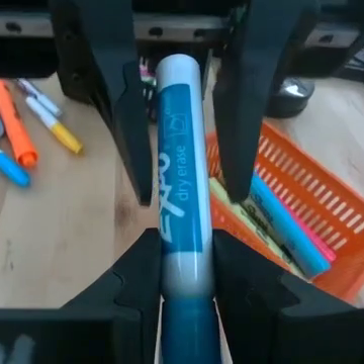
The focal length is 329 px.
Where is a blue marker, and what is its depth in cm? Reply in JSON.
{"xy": [179, 192], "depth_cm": 10.1}
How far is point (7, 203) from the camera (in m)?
0.26
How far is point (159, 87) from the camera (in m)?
0.12
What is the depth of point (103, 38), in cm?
11.4
